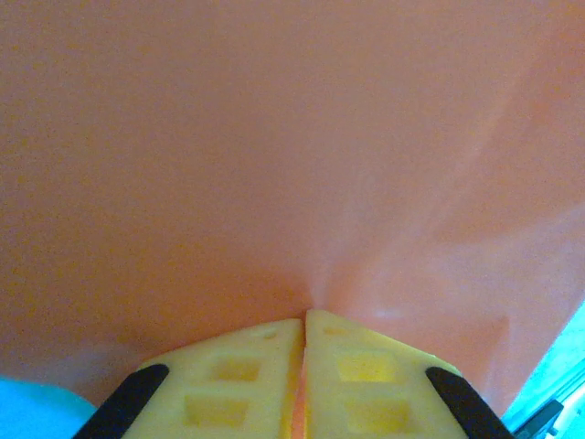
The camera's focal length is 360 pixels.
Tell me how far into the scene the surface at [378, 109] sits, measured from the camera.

Around 3.3 in.

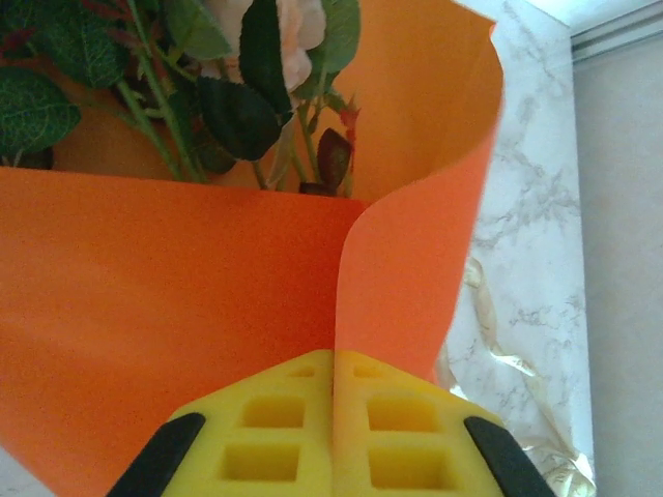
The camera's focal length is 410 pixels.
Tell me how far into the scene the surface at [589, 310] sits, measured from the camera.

Around 22.2 in.

